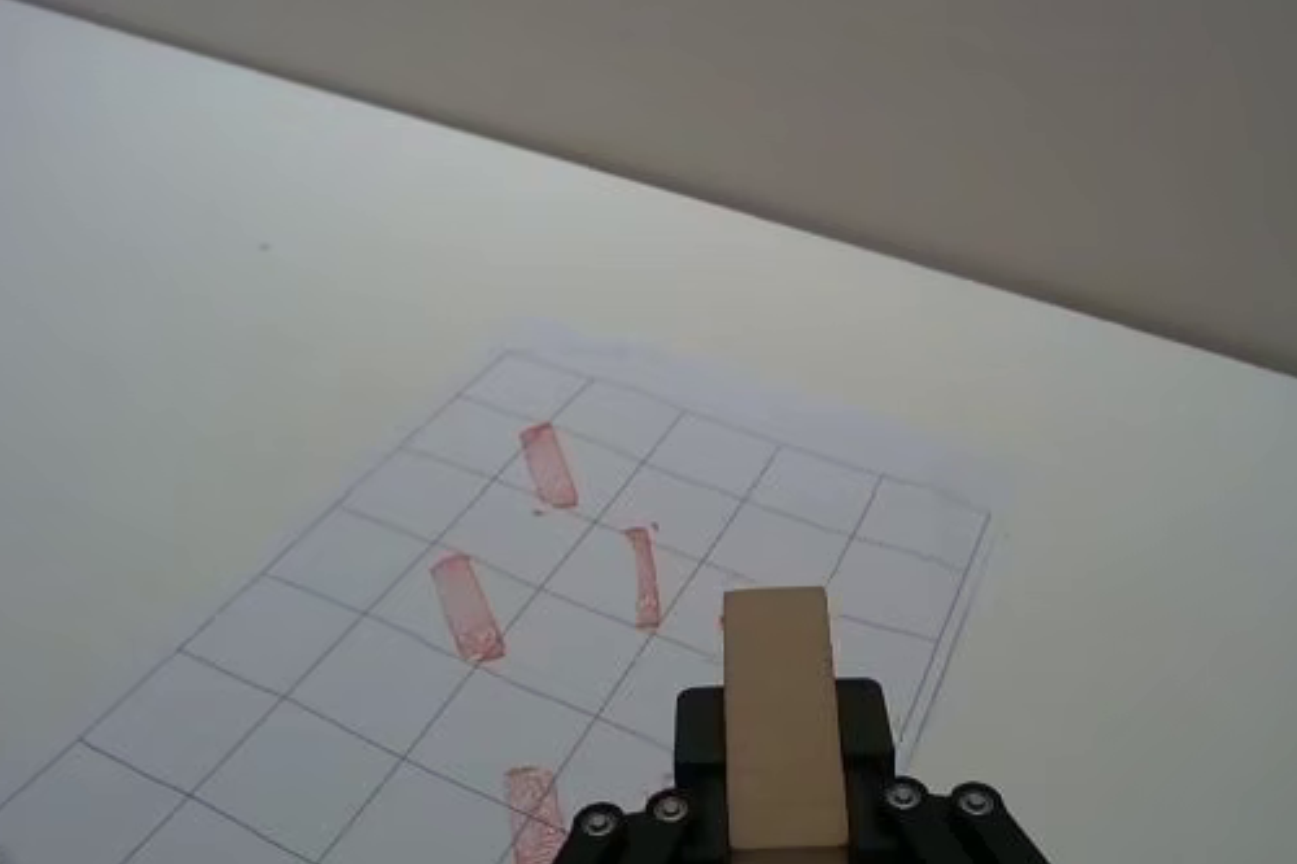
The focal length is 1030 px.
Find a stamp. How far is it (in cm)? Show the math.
Position in the image: (782, 743)
Endpoints: (723, 754), (845, 748)
Apparent size = √((845 - 723)² + (754 - 748)²) = 122 px
Actual size ≈ 1.8 cm
Depth = focal length · actual size / apparent size = 1030 · 1.8 / 122 = 15.2 cm
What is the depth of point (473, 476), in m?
0.34
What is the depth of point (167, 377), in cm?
36.7
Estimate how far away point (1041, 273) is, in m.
0.42
